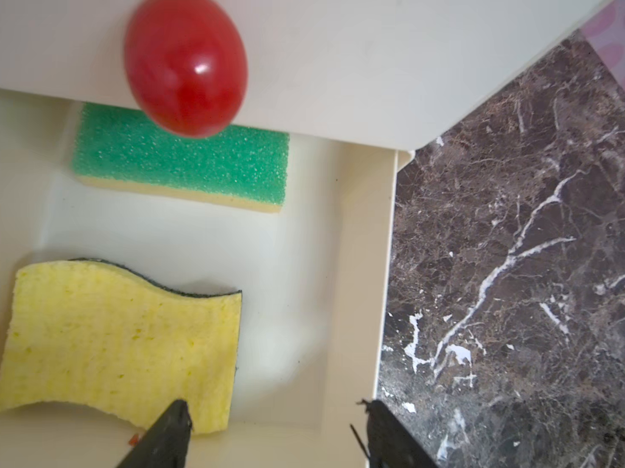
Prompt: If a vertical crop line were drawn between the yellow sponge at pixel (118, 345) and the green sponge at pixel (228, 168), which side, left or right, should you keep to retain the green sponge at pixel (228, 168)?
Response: Right

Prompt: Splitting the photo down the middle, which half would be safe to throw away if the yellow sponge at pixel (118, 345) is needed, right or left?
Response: Right

